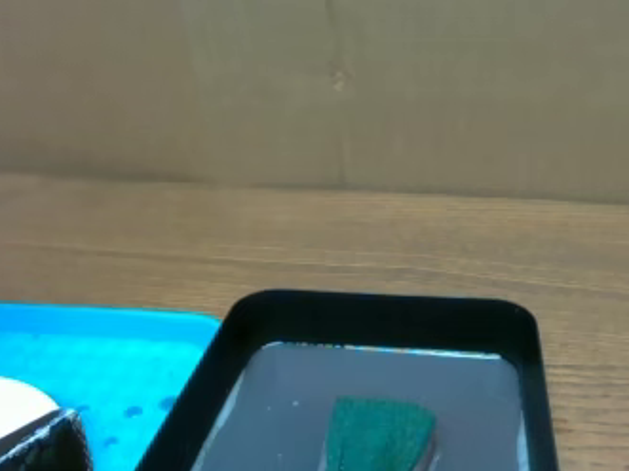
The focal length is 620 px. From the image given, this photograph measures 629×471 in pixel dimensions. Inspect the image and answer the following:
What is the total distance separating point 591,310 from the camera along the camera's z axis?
42.4cm

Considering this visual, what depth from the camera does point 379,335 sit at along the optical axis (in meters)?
0.399

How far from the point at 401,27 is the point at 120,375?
0.374 m

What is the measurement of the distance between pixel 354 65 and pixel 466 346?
311 mm

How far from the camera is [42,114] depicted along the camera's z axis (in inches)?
28.57

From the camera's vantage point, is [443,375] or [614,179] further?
[614,179]

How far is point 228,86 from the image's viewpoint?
0.633 metres

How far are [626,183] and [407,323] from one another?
31.6 centimetres

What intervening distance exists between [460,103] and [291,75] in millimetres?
168

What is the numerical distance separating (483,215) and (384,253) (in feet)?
0.392

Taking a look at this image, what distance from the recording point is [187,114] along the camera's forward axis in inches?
26.16

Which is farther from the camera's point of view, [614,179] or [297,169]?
[297,169]

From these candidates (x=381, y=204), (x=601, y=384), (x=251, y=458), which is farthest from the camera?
(x=381, y=204)

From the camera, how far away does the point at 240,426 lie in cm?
35.3

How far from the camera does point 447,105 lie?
57.7 cm

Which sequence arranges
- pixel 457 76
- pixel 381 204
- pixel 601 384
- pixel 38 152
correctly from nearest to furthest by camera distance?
pixel 601 384 → pixel 457 76 → pixel 381 204 → pixel 38 152

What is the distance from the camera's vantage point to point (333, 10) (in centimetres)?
56.3

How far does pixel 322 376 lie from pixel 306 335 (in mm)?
36

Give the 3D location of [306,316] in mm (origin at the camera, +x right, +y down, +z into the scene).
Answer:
(-3, 52, 405)

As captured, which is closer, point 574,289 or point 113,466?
point 113,466

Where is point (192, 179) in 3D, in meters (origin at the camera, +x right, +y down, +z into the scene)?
(-0.133, -0.063, 0.704)

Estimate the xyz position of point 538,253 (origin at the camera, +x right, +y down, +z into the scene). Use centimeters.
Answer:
(18.9, 1.5, 50.2)

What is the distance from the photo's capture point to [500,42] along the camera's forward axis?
534 mm
